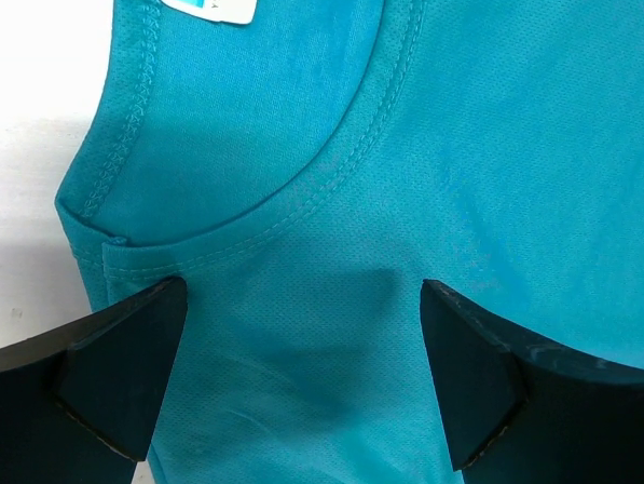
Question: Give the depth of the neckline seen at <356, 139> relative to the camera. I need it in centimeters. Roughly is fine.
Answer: Somewhere near 14 cm.

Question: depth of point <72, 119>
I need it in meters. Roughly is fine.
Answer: Its depth is about 0.13 m.

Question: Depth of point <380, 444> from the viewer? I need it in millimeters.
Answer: About 195 mm from the camera.

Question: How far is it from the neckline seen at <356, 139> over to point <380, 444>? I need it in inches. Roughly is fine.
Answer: About 6 in.

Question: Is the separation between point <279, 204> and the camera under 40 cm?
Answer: Yes

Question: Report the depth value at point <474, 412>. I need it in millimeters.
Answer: Point <474, 412> sits about 95 mm away.

